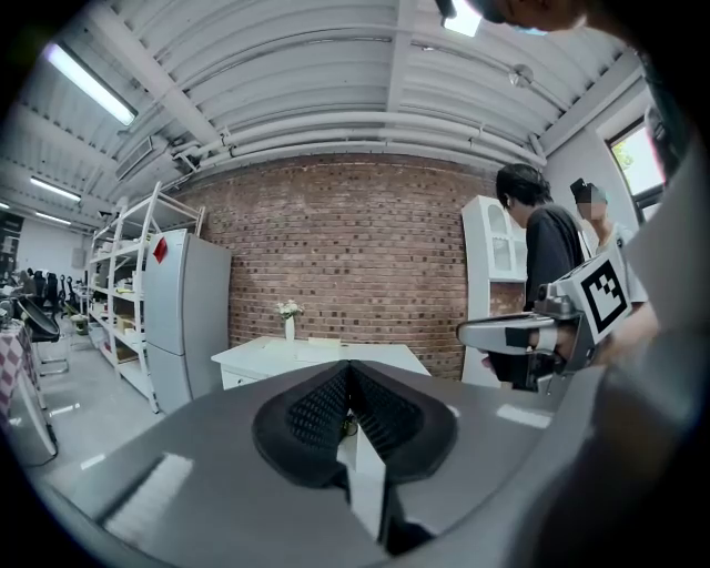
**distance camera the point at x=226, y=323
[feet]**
4.2 ft

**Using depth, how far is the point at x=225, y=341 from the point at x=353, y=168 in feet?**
6.6 ft

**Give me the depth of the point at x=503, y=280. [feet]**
3.4 ft

